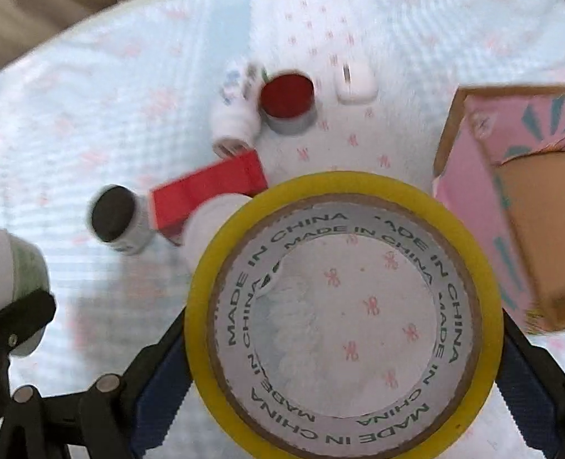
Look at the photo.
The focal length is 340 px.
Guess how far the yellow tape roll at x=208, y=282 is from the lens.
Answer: 10.0 centimetres
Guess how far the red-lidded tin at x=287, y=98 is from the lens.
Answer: 31.1 centimetres
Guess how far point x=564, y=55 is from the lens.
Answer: 31.4 centimetres
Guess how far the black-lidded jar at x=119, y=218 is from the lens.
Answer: 27.4 centimetres
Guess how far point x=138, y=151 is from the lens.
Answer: 35.3 centimetres
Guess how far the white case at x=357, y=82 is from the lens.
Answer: 32.9 centimetres
